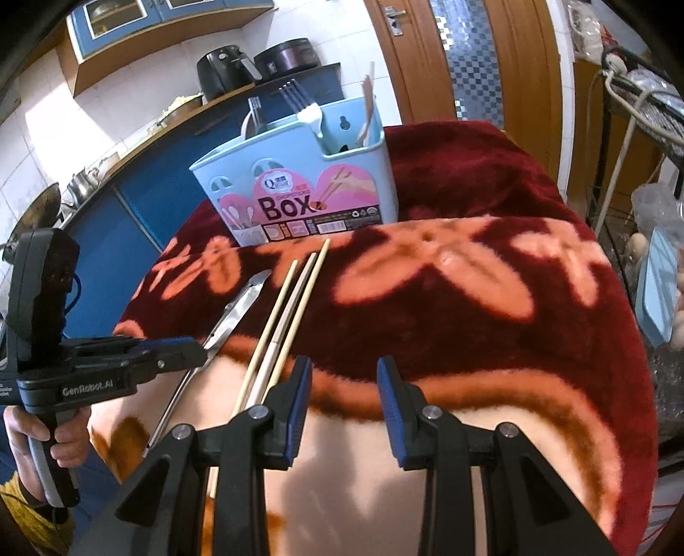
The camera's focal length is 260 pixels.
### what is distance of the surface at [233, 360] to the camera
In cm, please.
Depth: 17.7 cm.

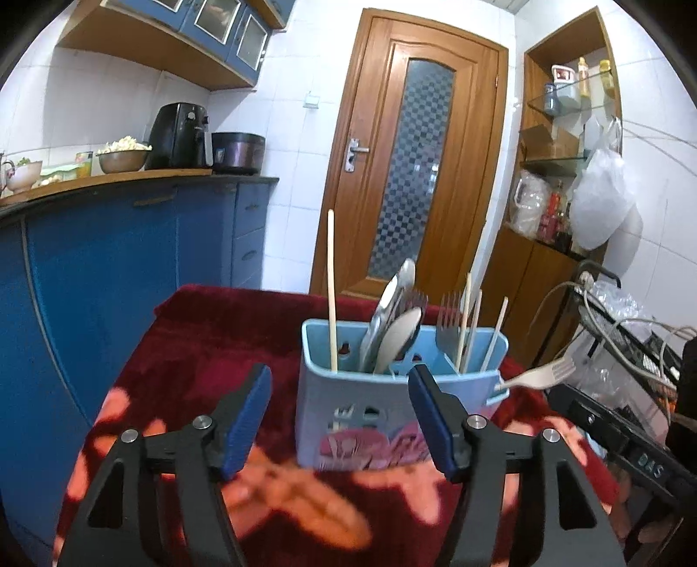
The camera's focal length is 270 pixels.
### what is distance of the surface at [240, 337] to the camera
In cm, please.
Depth: 33.4 cm.

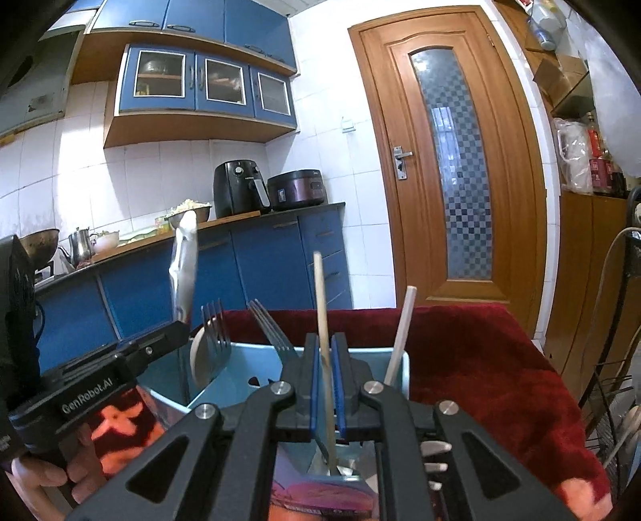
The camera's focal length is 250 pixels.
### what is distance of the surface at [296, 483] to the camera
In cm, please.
Depth: 9.6 cm.

